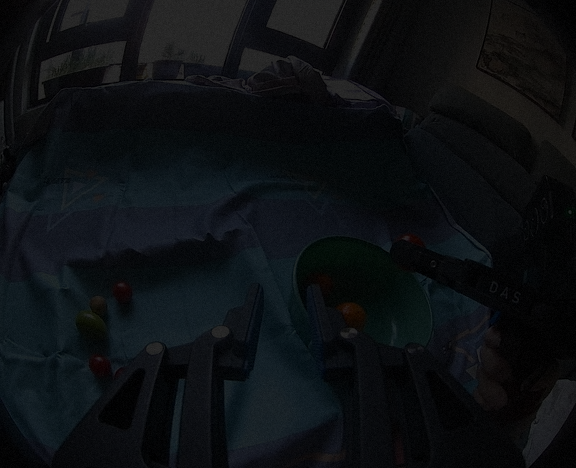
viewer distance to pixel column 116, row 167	37.6cm
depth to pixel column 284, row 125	60.1cm
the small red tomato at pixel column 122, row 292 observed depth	20.9cm
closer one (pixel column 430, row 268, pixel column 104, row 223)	Pixel column 430, row 268
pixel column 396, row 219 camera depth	63.3cm
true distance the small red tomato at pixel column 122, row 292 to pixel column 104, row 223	14.9cm
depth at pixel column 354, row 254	34.3cm
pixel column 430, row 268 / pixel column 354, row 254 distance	21.9cm
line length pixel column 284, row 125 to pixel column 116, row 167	47.6cm
